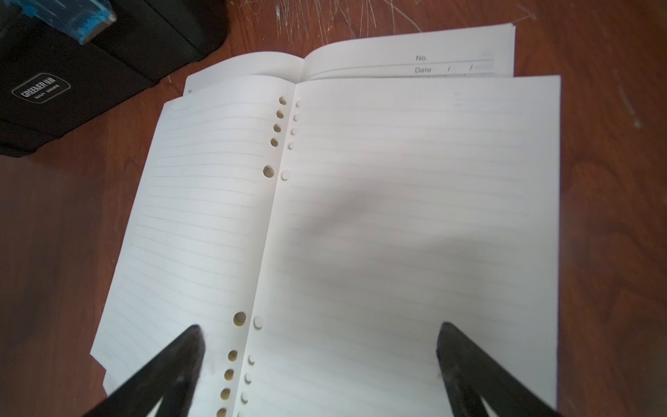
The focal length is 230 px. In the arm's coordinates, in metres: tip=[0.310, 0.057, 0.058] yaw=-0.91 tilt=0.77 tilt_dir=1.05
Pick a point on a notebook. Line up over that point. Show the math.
Notebook: at (348, 210)
Going straight down, the gripper lands at: (348, 318)
Gap right in the image ≈ 0.001 m
Gap up in the image ≈ 0.057 m
Image right, in the arm's axes = (cos(yaw), sin(yaw)) = (cos(-0.91), sin(-0.91)) = (0.614, -0.790)
Image up, in the arm's axes = (-sin(yaw), cos(yaw)) = (0.790, 0.614)
Move = gap right × image right + gap up × image up = 0.001 × (0.614, -0.790) + 0.057 × (0.790, 0.614) = (0.046, 0.034) m
Goal = tip + move = (0.310, 0.057) + (0.046, 0.034) = (0.356, 0.091) m
Length of the move = √(0.046² + 0.034²) = 0.057 m
Lined up to begin with (within 0.02 m)? 0.057 ≥ 0.02, so no
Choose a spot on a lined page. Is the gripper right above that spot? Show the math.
Lined page: at (413, 236)
Going straight down, the gripper lands at: (348, 318)
Gap right in the image ≈ 0.038 m
Gap up in the image ≈ 0.042 m
Image right, in the arm's axes = (cos(yaw), sin(yaw)) = (cos(-0.91), sin(-0.91)) = (0.614, -0.790)
Image up, in the arm's axes = (-sin(yaw), cos(yaw)) = (0.790, 0.614)
Move = gap right × image right + gap up × image up = 0.038 × (0.614, -0.790) + 0.042 × (0.790, 0.614) = (0.057, -0.004) m
Goal = tip + move = (0.310, 0.057) + (0.057, -0.004) = (0.367, 0.053) m
Length of the move = √(0.057² + (-0.004)²) = 0.057 m
Lined up (within 0.02 m)? 0.057 ≥ 0.02, so no
